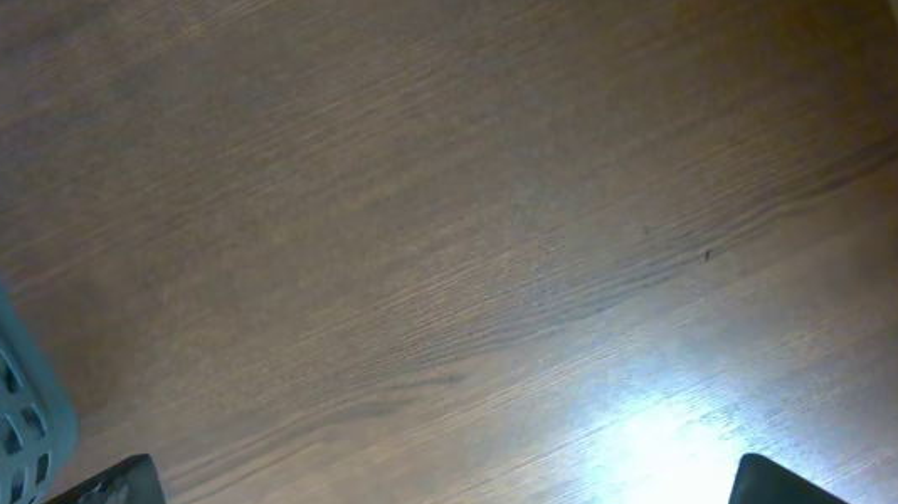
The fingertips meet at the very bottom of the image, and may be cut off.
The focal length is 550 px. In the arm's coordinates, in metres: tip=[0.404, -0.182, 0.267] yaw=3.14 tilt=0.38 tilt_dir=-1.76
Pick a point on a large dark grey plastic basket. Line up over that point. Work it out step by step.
Large dark grey plastic basket: pixel (4, 442)
Going straight down, the gripper lands at: (425, 311)
Error right in the image ≈ -0.224 m
Error up in the image ≈ -0.061 m
Image right, in the arm's axes = (cos(yaw), sin(yaw)) = (cos(3.14), sin(3.14)) = (-1.000, 0.002)
Image up, in the arm's axes = (-sin(yaw), cos(yaw)) = (-0.002, -1.000)
Move = error right · image right + error up · image up = -0.224 · (-1.000, 0.002) + (-0.061) · (-0.002, -1.000) = (0.224, 0.061) m
New position = tip + move = (0.404, -0.182) + (0.224, 0.061) = (0.628, -0.121) m
Length of the move = √(0.224² + 0.061²) = 0.232 m
Lined up before moving (within 0.02 m)? 0.232 ≥ 0.02, so no
